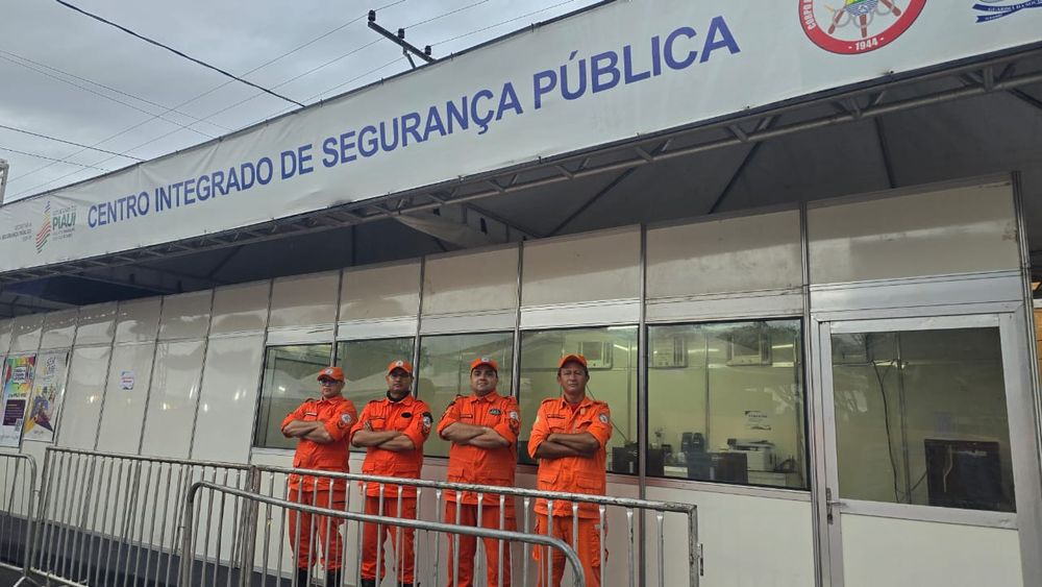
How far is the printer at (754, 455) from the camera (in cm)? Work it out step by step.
Edge pixels: (728, 448), (775, 450)
Real span ~ 30.2 cm
Span in pixels = sqrt((775 - 728)**2 + (450 - 448)**2) = 47 px
Focal length ~ 650 px
Distance = focal length * real span / span in pixels = 650 * 30.2 / 47 = 417.7 cm
